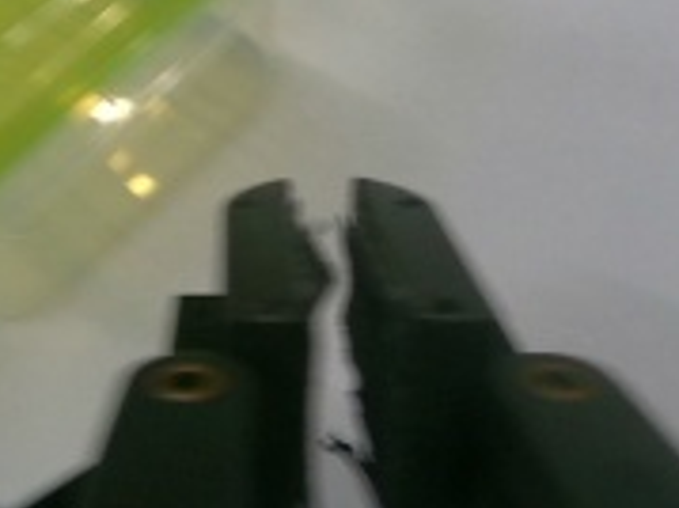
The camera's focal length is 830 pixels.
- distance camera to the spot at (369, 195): 4.3 inches
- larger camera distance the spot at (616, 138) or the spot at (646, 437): the spot at (616, 138)
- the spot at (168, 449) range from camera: 2.5 inches
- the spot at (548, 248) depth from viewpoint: 6.2 inches
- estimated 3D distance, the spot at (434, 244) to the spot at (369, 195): 0.8 inches
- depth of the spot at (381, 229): 3.8 inches
